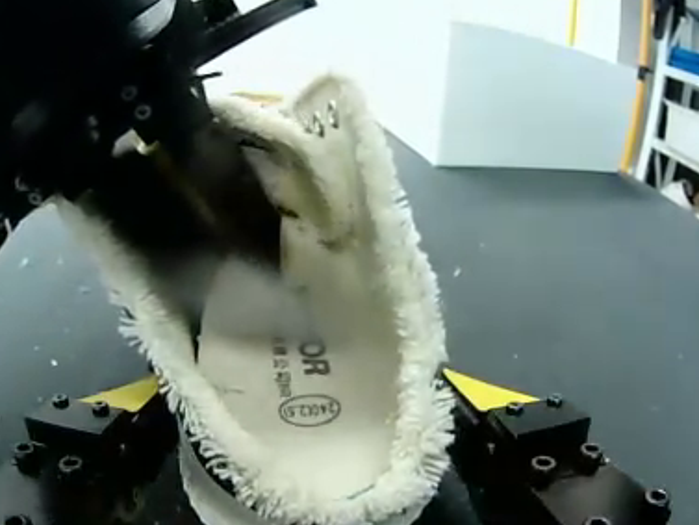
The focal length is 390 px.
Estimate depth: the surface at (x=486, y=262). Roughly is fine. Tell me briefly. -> The camera is 22 cm from the surface at (x=486, y=262).
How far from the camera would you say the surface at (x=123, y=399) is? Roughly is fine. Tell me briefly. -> 8 cm or so.
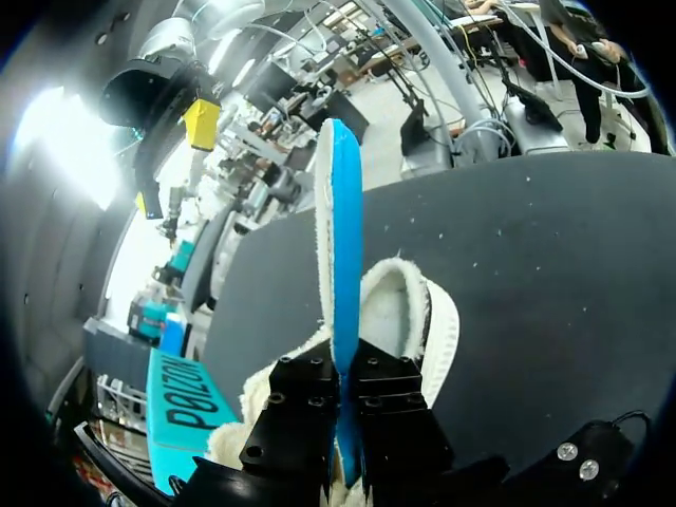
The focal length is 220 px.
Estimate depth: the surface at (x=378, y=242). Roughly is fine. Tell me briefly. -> The camera is 23 cm from the surface at (x=378, y=242).
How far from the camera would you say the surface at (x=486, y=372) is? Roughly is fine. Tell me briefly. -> 11 cm or so.
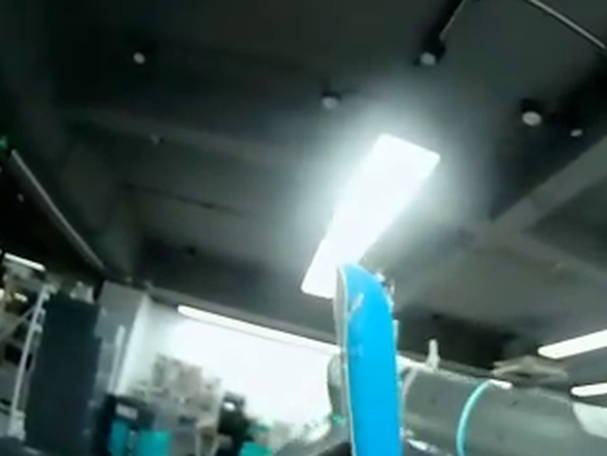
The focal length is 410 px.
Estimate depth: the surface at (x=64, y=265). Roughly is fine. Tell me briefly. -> The camera is 471 cm from the surface at (x=64, y=265).
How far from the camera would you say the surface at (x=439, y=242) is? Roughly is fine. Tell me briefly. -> 313 cm or so.
